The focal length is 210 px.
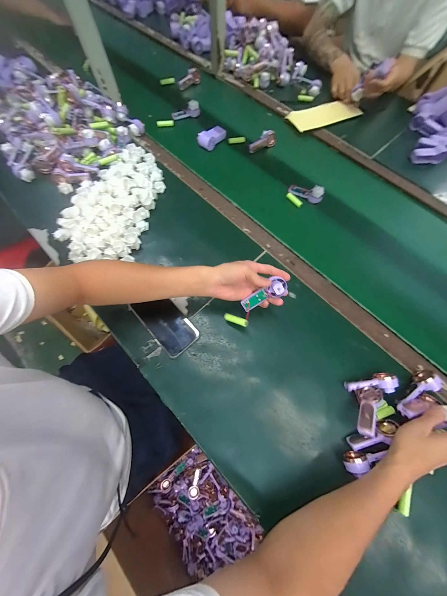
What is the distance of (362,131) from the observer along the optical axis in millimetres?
847

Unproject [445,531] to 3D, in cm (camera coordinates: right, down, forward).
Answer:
(38.6, 40.5, 37.2)

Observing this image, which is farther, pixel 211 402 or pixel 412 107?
pixel 412 107

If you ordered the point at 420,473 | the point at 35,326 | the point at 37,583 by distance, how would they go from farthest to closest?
the point at 35,326
the point at 420,473
the point at 37,583

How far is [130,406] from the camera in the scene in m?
0.513

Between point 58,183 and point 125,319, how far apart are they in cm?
43.0

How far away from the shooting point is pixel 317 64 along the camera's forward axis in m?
0.780

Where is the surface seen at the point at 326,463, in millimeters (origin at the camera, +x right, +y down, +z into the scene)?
(184, 296, 383)

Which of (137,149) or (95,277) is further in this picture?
(137,149)

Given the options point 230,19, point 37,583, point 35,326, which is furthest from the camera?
point 35,326

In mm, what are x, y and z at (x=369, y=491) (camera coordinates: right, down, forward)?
(220, 290, 321)

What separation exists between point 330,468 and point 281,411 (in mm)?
118

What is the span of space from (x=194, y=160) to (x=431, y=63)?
0.843m

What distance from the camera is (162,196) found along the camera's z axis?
0.592m

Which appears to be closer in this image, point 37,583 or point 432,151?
point 37,583

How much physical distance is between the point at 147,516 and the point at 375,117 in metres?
1.748

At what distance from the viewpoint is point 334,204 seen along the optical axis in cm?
57.5

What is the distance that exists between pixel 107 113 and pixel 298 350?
2.702 ft

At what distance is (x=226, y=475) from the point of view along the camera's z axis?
0.375 meters

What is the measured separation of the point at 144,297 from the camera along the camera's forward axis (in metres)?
0.396

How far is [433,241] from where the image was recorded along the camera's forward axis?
60.3cm

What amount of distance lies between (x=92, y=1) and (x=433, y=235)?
1.832m

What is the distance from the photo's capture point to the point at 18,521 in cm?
17.4
